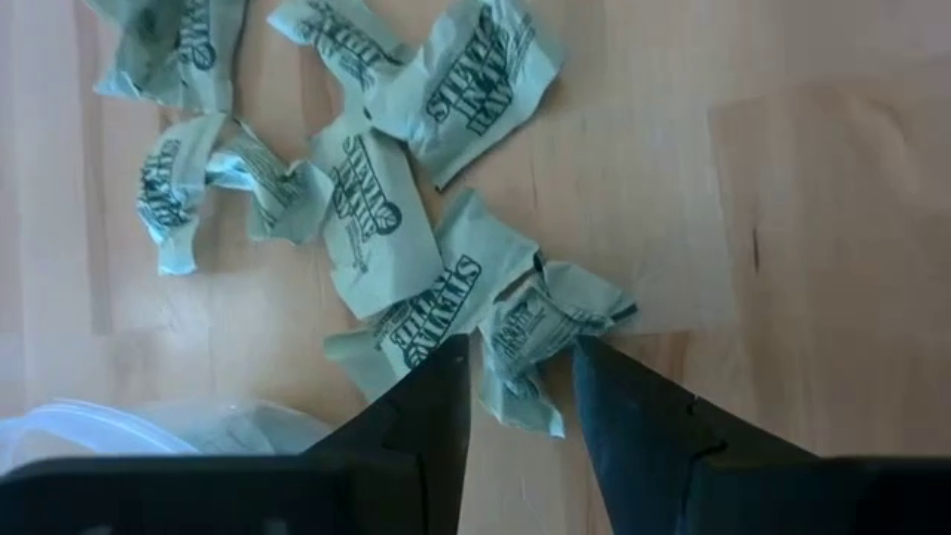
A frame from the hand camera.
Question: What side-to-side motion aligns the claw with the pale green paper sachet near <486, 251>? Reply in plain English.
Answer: I need to move sideways to line up with the pale green paper sachet near <486, 251>, and the move is 0.9 cm left.

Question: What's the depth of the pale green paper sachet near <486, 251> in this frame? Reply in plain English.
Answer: The pale green paper sachet near <486, 251> sits 11.7 cm from the camera.

